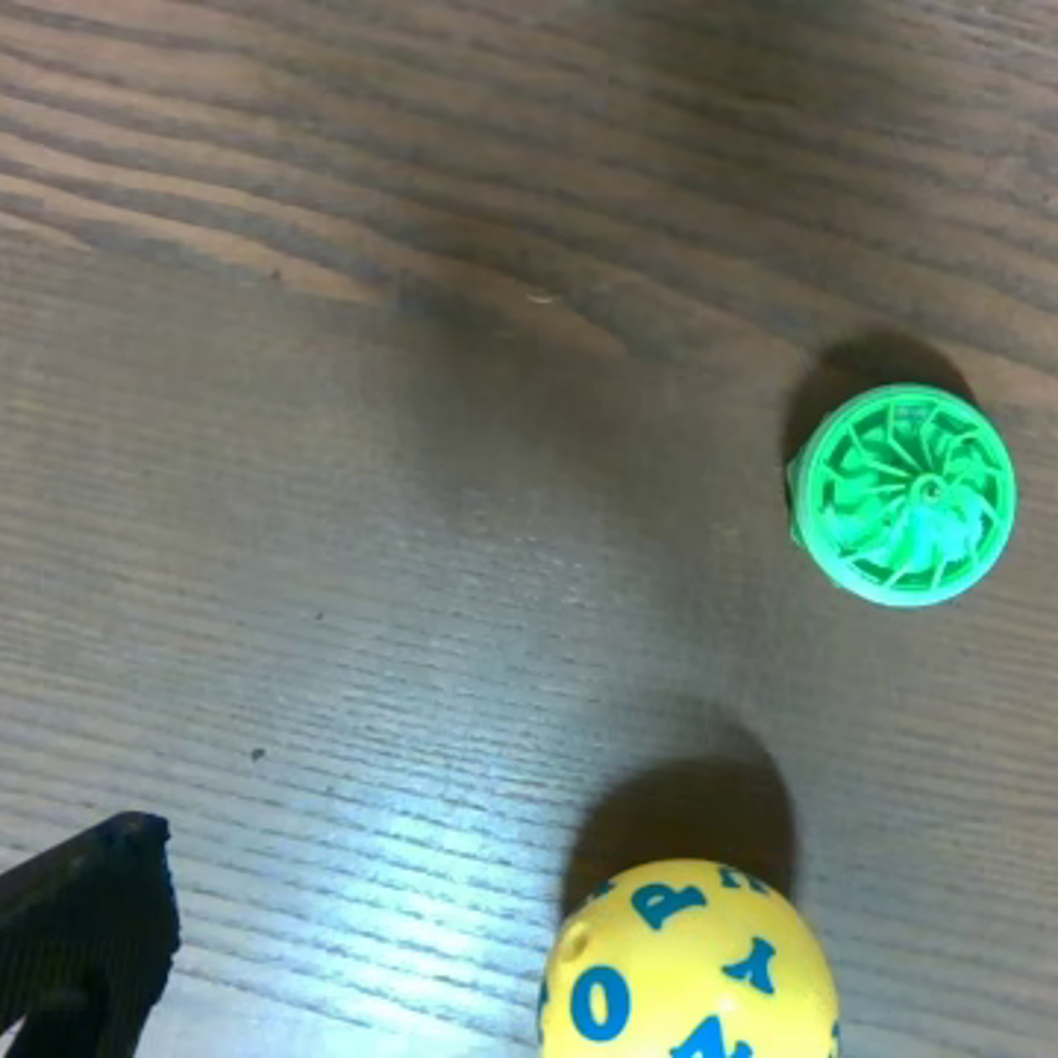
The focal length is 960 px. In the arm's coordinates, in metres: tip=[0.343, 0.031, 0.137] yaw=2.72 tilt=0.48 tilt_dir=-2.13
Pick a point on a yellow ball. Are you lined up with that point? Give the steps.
Yellow ball: pixel (689, 971)
Spot straight below the gripper: (571, 674)
Gap right in the picture ≈ 0.022 m
Gap up in the picture ≈ -0.052 m
Picture right, in the arm's axes = (cos(yaw), sin(yaw)) = (cos(2.72), sin(2.72)) = (-0.912, 0.409)
Picture up, in the arm's axes = (-sin(yaw), cos(yaw)) = (-0.409, -0.912)
Move = gap right * picture right + gap up * picture up = 0.022 * (-0.912, 0.409) + (-0.052) * (-0.409, -0.912) = (0.001, 0.056) m
New position = tip + move = (0.343, 0.031) + (0.001, 0.056) = (0.344, 0.087) m
Length of the move = sqrt(0.001^2 + 0.056^2) = 0.056 m
Lined up (within 0.02 m)? 0.056 >= 0.02, so no
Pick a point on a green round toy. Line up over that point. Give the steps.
Green round toy: pixel (906, 495)
Spot straight below the gripper: (571, 674)
Gap right in the picture ≈ 0.075 m
Gap up in the picture ≈ 0.045 m
Picture right, in the arm's axes = (cos(yaw), sin(yaw)) = (cos(2.72), sin(2.72)) = (-0.912, 0.409)
Picture up, in the arm's axes = (-sin(yaw), cos(yaw)) = (-0.409, -0.912)
Move = gap right * picture right + gap up * picture up = 0.075 * (-0.912, 0.409) + 0.045 * (-0.409, -0.912) = (-0.087, -0.010) m
New position = tip + move = (0.343, 0.031) + (-0.087, -0.010) = (0.256, 0.021) m
Length of the move = sqrt((-0.087)^2 + (-0.010)^2) = 0.088 m
Already lined up (within 0.02 m)? 0.088 >= 0.02, so no
